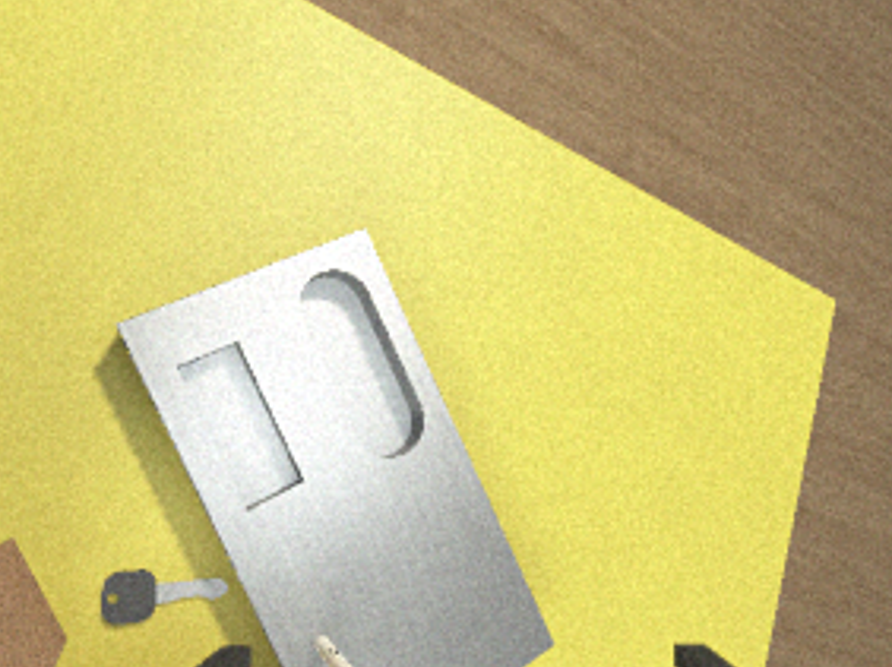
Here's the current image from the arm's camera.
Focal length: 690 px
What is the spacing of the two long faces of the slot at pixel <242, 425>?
1 in.

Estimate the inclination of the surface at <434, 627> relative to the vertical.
90°.

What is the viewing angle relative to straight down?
24°.

